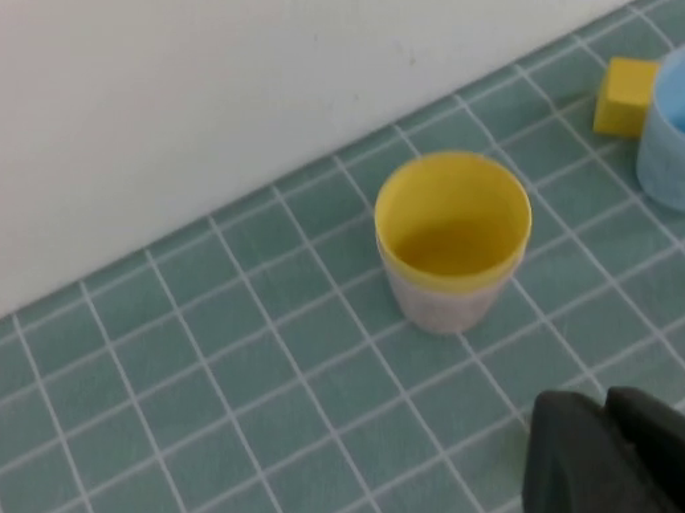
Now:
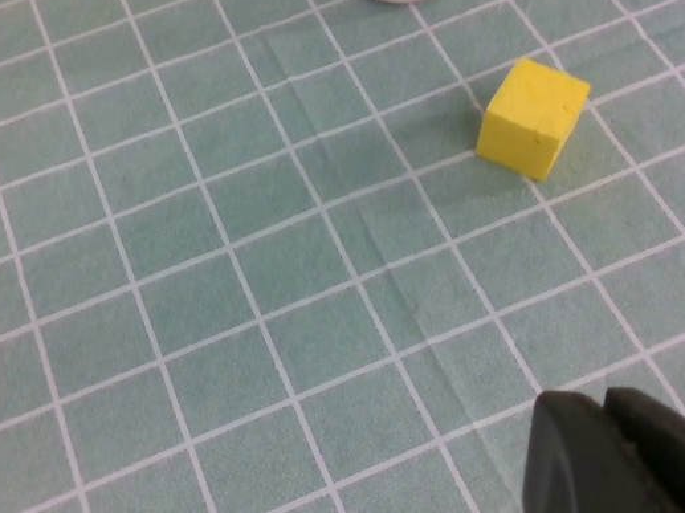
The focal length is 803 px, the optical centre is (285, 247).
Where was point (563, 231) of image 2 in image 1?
out of view
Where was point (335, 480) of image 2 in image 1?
out of view
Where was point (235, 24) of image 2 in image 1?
[298, 362]
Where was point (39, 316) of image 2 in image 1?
out of view
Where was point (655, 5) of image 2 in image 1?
[680, 320]
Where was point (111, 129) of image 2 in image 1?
[203, 488]
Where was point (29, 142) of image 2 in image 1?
[131, 509]
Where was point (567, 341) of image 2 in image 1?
out of view
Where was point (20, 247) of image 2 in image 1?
out of view
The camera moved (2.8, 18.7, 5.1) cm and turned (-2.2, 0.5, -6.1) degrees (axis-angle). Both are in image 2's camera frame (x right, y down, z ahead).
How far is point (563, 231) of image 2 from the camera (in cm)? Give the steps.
Same point in image 1: out of view, so can't triangulate
Estimated depth ≈ 39.1 cm
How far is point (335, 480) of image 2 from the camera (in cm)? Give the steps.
Same point in image 1: out of view, so can't triangulate
Estimated depth ≈ 34.2 cm
